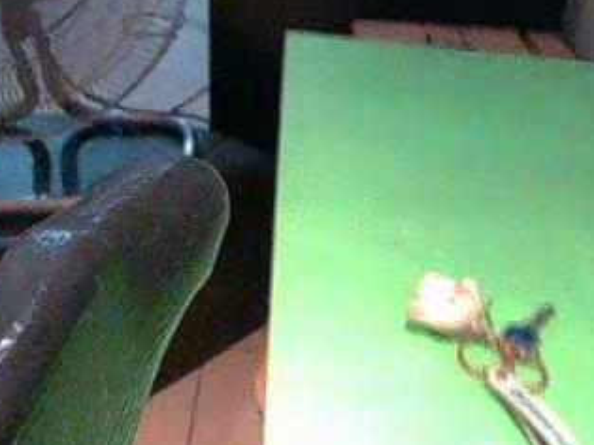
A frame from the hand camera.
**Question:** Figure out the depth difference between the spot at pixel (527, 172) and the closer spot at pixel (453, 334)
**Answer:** Around 15.1 cm.

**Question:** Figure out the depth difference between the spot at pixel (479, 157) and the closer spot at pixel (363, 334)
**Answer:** Around 16.6 cm.

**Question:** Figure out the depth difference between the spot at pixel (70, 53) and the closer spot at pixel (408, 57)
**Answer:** Around 11.5 cm.

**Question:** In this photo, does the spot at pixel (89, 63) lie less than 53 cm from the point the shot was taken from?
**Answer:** No.

